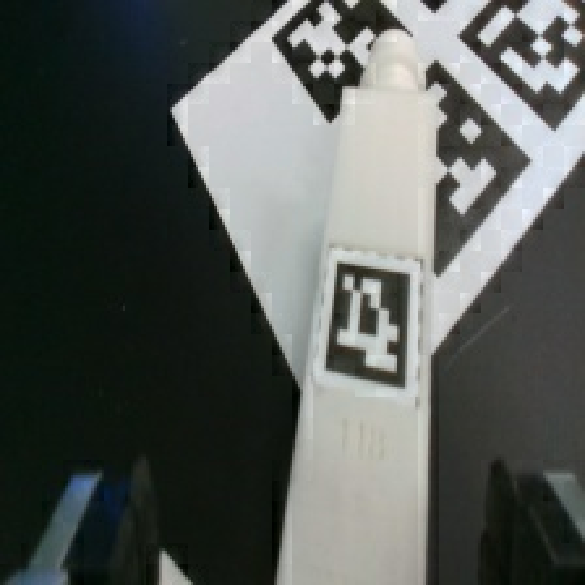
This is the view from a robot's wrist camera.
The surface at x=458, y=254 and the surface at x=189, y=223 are 103mm apart.
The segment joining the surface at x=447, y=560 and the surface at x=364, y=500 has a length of 36mm.
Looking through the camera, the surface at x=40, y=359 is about 155mm away.
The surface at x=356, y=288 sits 110mm from the camera.
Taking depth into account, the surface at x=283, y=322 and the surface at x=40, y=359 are 92mm apart.
